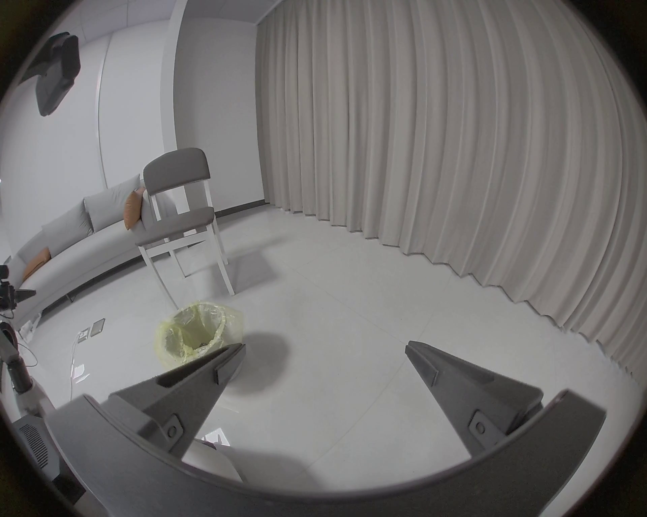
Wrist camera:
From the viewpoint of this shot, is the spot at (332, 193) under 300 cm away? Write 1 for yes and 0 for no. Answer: 1
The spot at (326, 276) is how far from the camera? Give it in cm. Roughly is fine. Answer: 104 cm.
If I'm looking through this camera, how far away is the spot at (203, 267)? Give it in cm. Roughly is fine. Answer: 114 cm.
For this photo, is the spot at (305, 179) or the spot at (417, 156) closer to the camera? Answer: The spot at (417, 156).
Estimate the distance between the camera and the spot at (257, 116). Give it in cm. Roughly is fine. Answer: 190 cm.
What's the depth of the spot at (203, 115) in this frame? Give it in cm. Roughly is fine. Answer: 147 cm.
